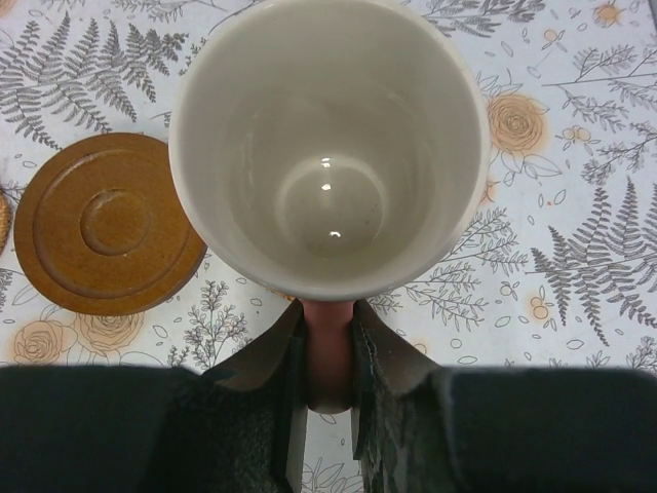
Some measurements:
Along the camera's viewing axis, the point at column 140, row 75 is 0.26 meters out.
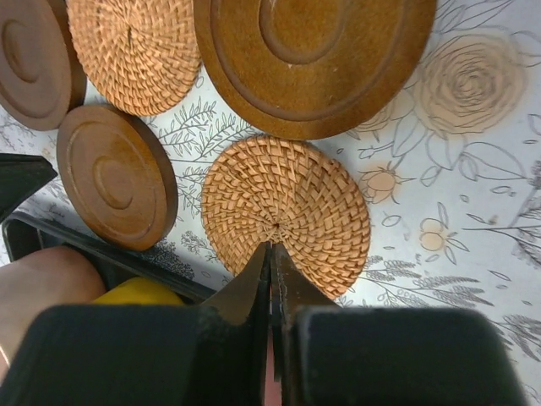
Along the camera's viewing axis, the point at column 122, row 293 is 0.24 meters out.
